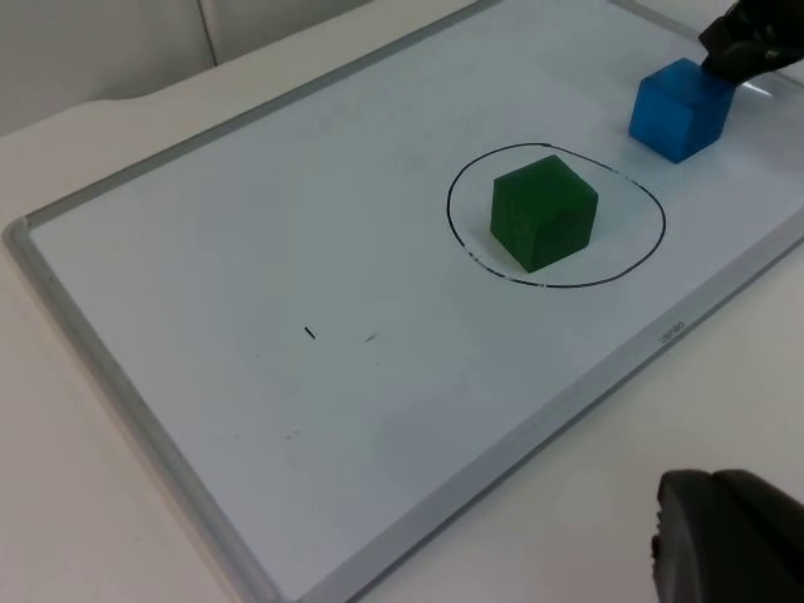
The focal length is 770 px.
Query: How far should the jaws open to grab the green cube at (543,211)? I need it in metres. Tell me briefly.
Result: My estimate is 0.074 m.
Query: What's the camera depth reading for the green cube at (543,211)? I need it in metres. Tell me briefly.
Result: Estimated at 0.494 m.
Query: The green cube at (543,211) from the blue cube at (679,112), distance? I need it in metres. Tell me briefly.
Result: They're about 0.169 m apart.
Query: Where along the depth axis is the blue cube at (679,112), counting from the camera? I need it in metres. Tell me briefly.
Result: It's roughly 0.581 m from the lens.
